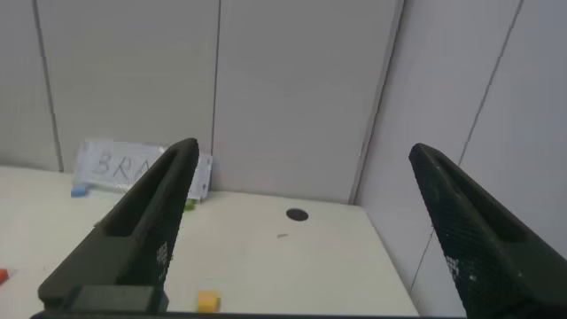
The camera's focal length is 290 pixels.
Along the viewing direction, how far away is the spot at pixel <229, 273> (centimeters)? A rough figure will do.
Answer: 54 centimeters
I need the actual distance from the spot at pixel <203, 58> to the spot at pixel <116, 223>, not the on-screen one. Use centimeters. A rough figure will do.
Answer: 68 centimeters
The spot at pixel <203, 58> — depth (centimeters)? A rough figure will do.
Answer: 69 centimeters
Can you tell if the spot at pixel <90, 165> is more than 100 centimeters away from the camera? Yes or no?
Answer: no
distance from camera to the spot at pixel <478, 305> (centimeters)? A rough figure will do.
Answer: 8 centimeters
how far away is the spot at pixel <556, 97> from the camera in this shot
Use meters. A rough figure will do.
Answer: 0.33 meters
